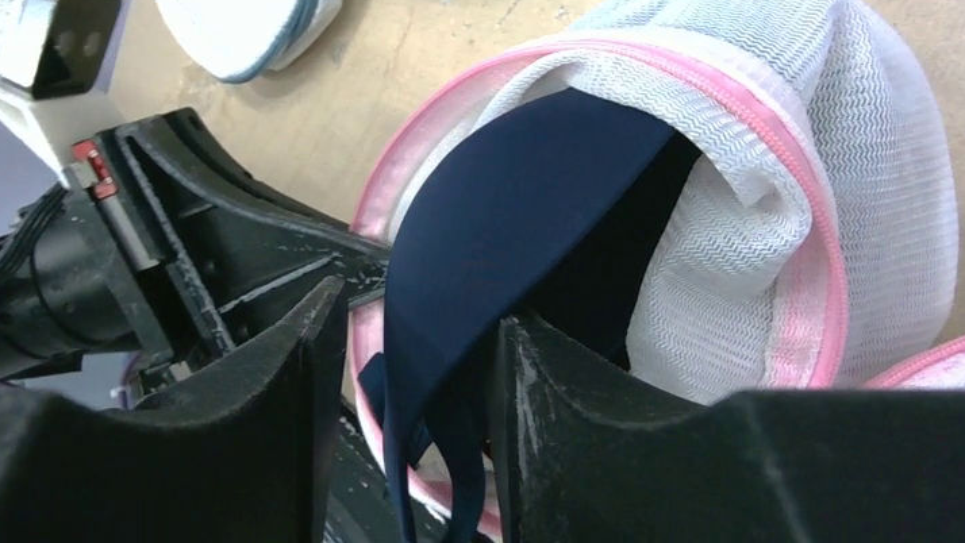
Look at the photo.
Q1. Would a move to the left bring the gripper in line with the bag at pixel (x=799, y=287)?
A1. no

